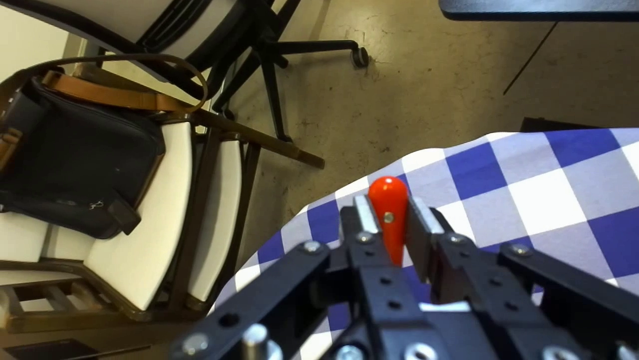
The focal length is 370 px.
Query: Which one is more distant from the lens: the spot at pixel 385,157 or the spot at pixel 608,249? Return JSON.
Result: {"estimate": "spot at pixel 385,157"}
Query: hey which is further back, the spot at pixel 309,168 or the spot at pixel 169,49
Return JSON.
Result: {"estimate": "spot at pixel 309,168"}
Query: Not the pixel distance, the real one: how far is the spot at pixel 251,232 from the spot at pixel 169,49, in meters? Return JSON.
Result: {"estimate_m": 0.755}
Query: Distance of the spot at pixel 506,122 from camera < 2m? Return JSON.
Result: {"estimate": true}
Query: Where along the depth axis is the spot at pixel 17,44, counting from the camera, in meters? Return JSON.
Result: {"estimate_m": 1.163}
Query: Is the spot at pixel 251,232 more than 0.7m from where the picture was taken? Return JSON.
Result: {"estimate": true}
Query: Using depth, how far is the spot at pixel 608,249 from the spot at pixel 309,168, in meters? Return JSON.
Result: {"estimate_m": 1.167}
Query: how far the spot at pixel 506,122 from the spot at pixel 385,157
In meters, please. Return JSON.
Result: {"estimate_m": 0.375}
